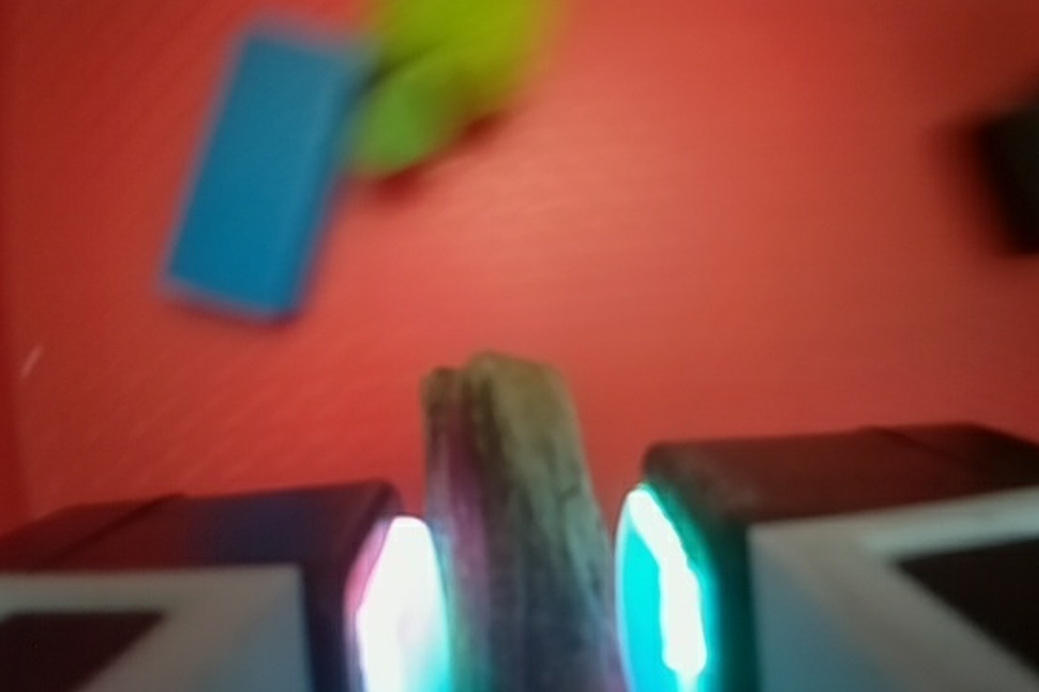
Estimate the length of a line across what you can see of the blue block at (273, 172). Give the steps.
Real size ~ 2.8 cm
Edge pixels: (202, 152), (332, 189)
Size in pixels = sqrt((332 - 202)**2 + (189 - 152)**2) = 135 px
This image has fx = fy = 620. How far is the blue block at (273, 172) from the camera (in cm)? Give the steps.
Distance = focal length * real size / size in pixels = 620 * 2.8 / 135 = 12.9 cm
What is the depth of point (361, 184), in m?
0.148
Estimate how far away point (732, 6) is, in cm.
15.7
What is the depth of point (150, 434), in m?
0.143
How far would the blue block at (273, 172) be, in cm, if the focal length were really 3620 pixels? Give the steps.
Distance = focal length * real size / size in pixels = 3620 * 2.8 / 135 = 75.1 cm
